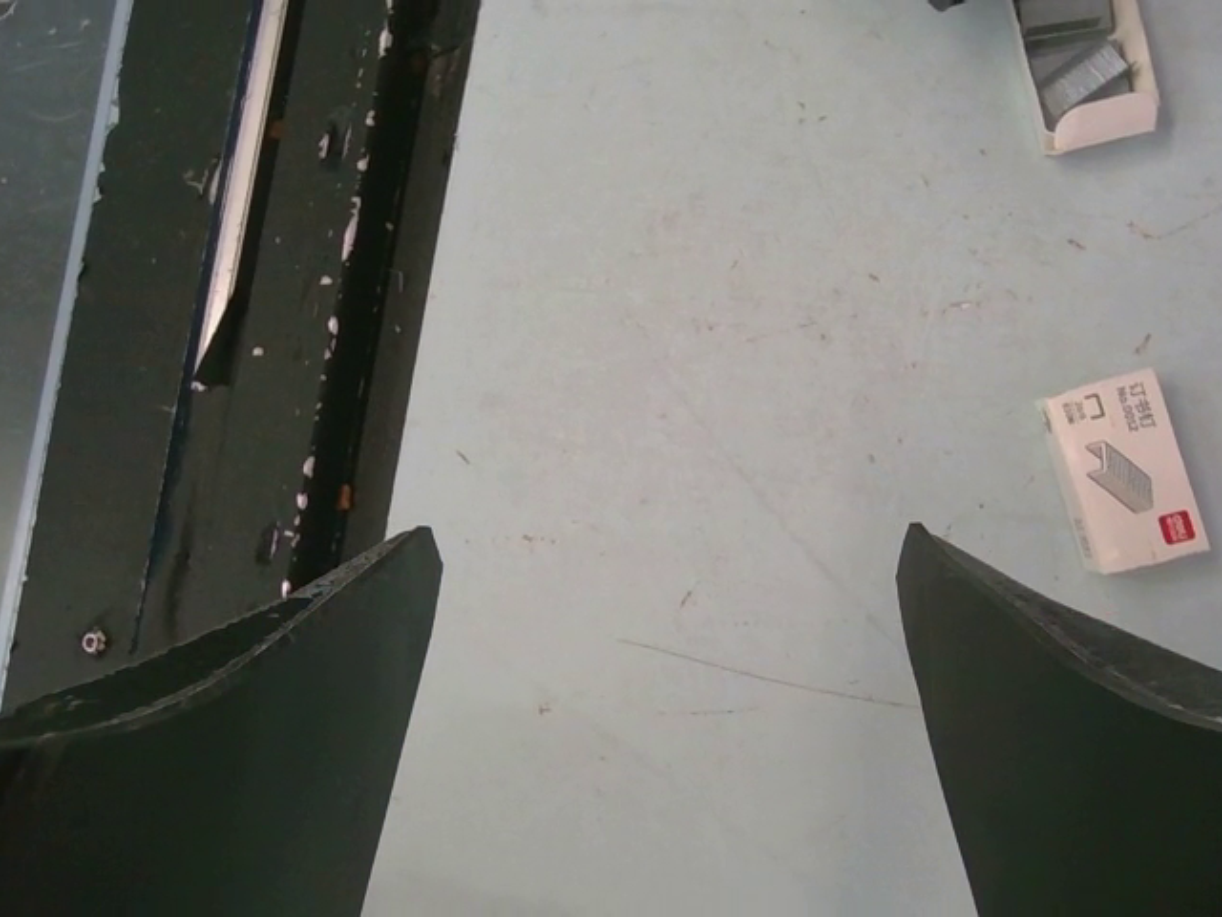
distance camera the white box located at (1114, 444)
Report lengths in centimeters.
23.5
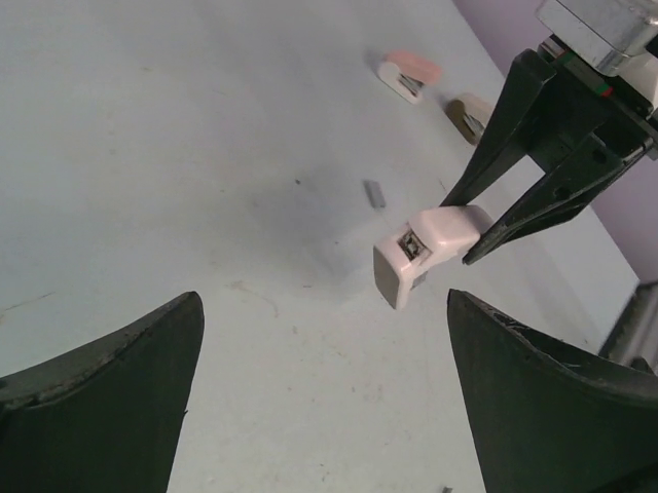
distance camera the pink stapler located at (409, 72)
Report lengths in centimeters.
50.3
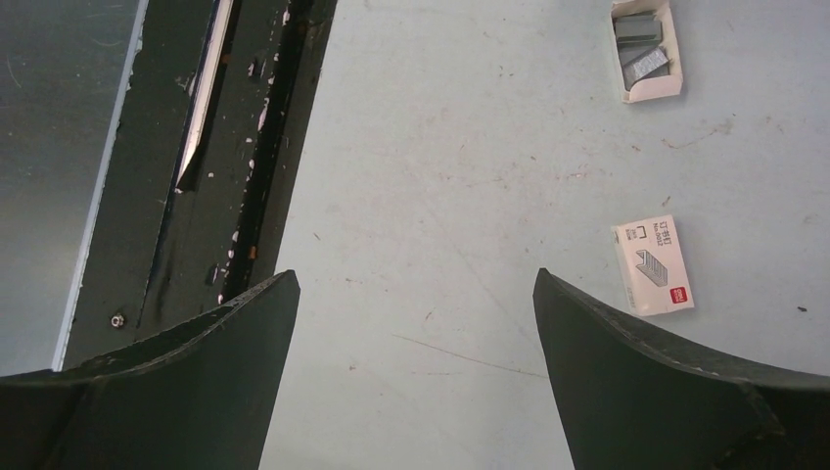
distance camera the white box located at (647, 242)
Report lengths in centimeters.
24.0
